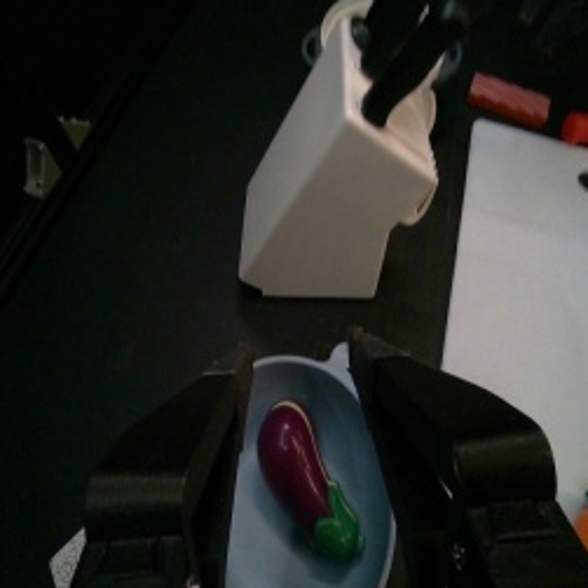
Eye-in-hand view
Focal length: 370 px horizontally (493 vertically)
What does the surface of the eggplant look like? It is smooth and glossy, with bright highlights where it reflects the light.
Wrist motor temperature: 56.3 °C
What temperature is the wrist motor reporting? The wrist motor is reporting 56.3 °C.
which is nearer, the pale blue plate at (272, 539) or the surface at (502, 308) the pale blue plate at (272, 539)
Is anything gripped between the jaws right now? It isn't clear that anything is gripped, but a shallow bluish dish with a toy vegetable in it sits between the jaws.
In terms of depth, which comes first from the camera: the surface at (85, 207) or the white knife block at (345, 169)? the white knife block at (345, 169)
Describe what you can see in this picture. Two black gripper jaws reach over a dark surface, with a toy eggplant in a bluish dish between them. A pale knife block with black handles stands beyond the dish. A white board lies on the right, with some red objects near its top end.
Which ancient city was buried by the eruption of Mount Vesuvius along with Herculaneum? Pompeii
